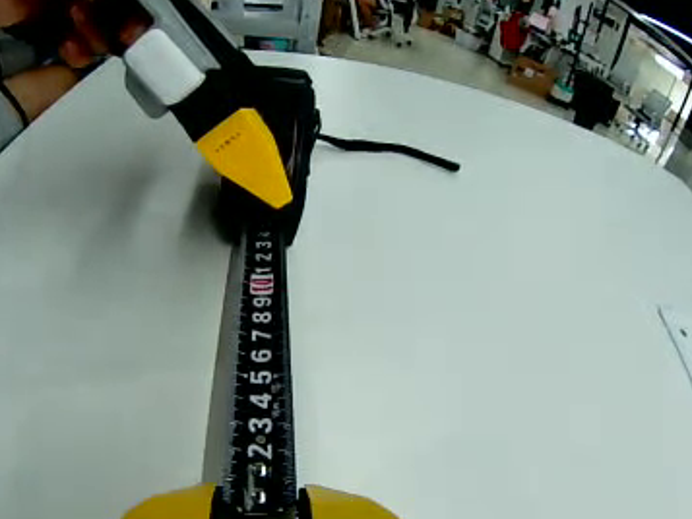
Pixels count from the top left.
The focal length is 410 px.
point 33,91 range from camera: 76.8 centimetres
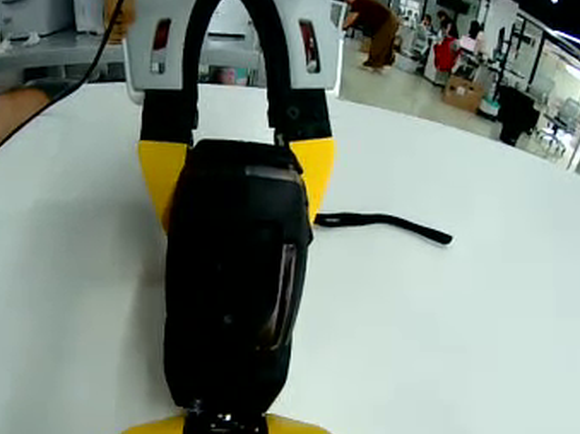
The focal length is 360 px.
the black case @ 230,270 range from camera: 9.7 centimetres
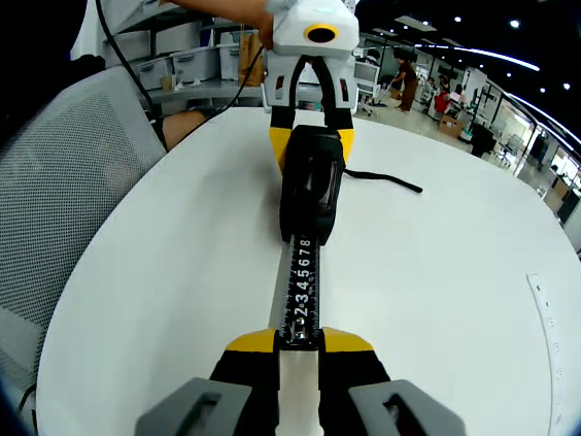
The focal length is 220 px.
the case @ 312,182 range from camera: 15.3 centimetres
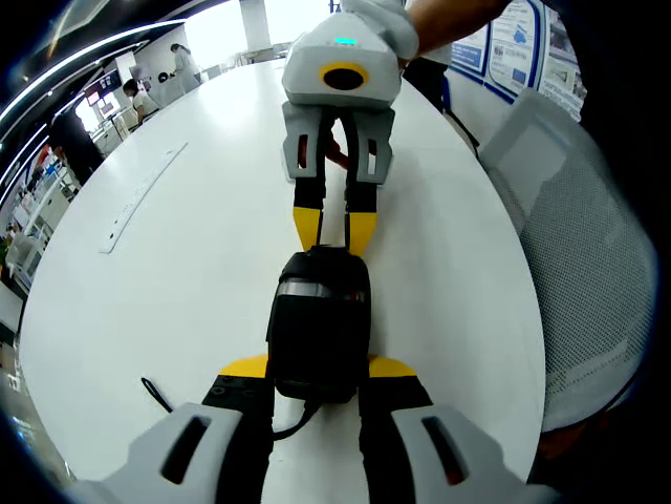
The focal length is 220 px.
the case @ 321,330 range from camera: 8.0 centimetres
